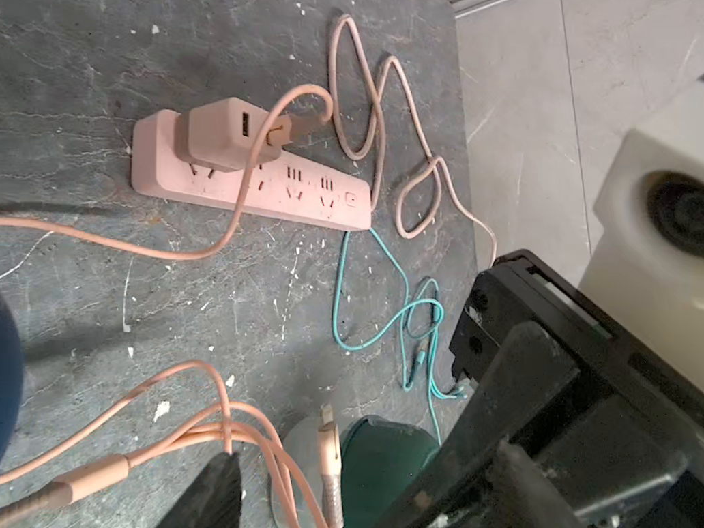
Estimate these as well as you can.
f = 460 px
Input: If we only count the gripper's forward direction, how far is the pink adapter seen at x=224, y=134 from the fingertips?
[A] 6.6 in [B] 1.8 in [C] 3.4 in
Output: [A]
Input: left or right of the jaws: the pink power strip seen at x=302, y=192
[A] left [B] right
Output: [A]
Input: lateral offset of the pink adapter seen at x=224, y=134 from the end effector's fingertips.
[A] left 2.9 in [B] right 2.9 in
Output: [A]
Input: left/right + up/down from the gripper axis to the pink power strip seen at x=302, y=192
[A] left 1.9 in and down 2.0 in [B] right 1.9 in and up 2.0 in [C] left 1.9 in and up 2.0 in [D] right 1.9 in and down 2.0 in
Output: [A]
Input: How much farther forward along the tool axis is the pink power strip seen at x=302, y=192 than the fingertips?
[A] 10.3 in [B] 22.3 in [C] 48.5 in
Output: [A]
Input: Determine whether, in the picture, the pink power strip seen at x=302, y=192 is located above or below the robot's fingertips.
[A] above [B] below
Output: [A]
